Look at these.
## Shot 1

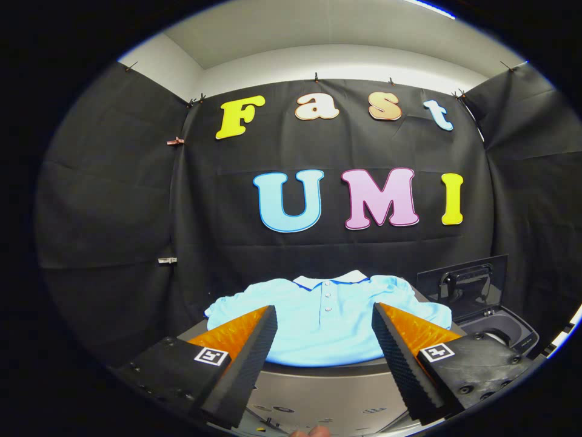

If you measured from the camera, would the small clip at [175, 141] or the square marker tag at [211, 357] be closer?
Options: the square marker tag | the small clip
the square marker tag

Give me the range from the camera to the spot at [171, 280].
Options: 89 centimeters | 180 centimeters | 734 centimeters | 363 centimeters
89 centimeters

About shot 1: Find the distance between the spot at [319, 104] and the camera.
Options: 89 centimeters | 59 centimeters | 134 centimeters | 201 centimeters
89 centimeters

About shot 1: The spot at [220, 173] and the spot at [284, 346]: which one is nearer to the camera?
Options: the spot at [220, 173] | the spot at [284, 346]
the spot at [284, 346]

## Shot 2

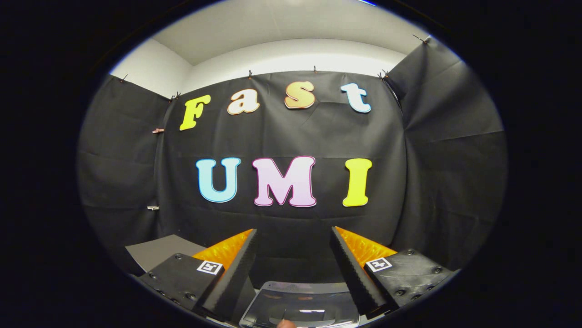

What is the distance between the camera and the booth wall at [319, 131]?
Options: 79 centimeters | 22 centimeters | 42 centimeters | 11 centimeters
79 centimeters

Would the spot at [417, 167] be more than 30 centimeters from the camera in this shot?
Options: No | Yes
Yes

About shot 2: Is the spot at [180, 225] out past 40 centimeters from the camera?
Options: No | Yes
Yes

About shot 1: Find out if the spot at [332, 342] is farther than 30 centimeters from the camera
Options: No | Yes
No

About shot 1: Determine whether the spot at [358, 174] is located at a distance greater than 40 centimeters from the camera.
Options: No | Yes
Yes

